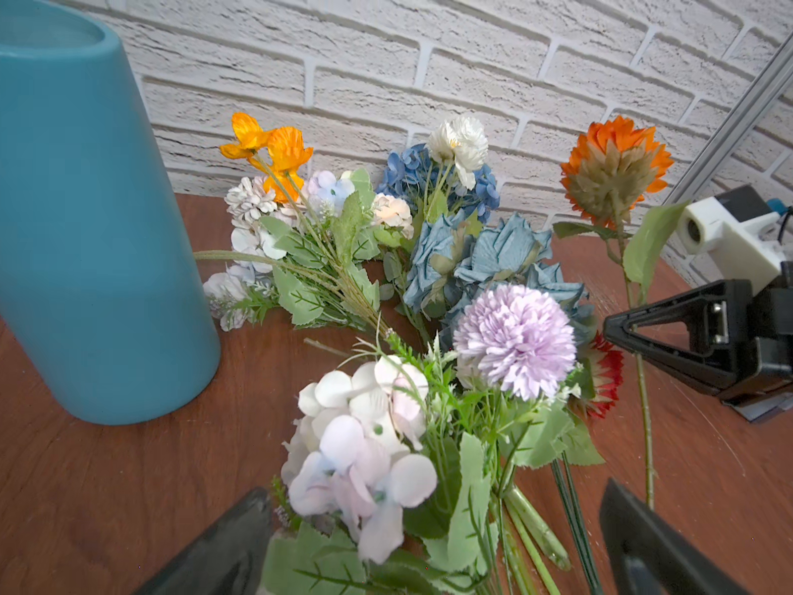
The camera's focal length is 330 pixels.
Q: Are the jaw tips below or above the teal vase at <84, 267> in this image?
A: In the image, the jaw tips are below the teal vase at <84, 267>.
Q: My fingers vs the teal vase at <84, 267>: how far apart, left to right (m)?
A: It comes to 0.172 meters left.
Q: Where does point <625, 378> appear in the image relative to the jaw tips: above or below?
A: Point <625, 378> appears above the jaw tips in the image.
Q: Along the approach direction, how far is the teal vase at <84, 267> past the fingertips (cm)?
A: 9.1 centimeters ahead.
